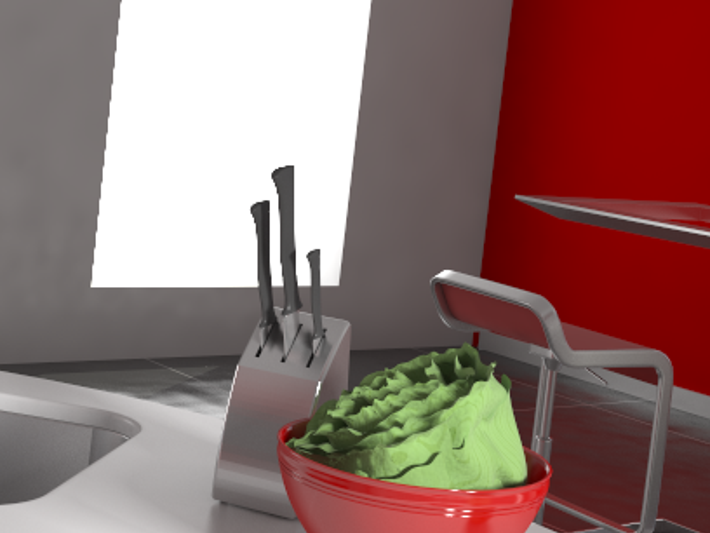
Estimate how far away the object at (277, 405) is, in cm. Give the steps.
Edge pixels: (307, 311), (256, 510)
Physical span ≈ 20.1 cm
Span in pixels = sqrt((307 - 256)^2 + (510 - 311)^2) = 205 px
Focal length ≈ 1540 px
Distance from the camera = focal length * physical span / span in pixels = 1540 * 20.1 / 205 = 151.0 cm
